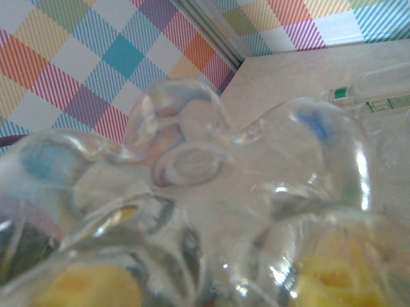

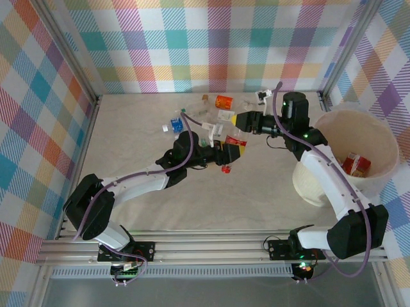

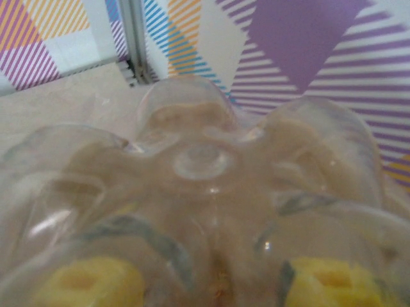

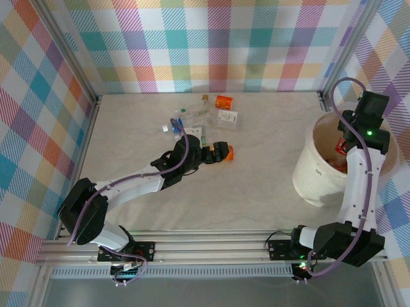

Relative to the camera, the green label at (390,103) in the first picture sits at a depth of 38.2 centimetres.
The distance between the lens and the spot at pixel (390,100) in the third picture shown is 16.5 centimetres.
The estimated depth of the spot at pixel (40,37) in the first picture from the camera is 59.4 centimetres.
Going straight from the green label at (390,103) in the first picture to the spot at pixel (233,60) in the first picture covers 57.6 centimetres.
